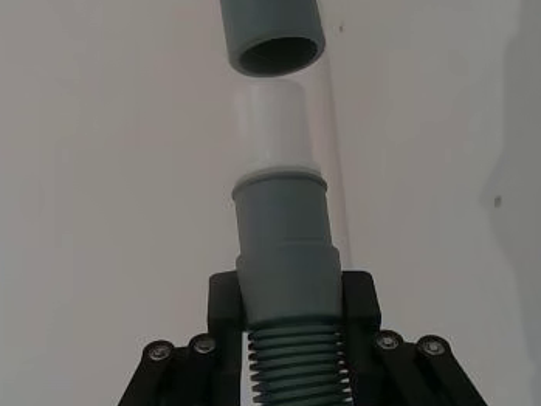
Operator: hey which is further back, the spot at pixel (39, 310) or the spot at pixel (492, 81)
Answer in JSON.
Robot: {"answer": "spot at pixel (39, 310)"}
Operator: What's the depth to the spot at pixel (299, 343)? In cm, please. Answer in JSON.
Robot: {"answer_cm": 15.4}
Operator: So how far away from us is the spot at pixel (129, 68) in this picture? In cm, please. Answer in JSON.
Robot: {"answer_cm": 45.3}
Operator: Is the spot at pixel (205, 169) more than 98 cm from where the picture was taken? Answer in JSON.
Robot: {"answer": false}
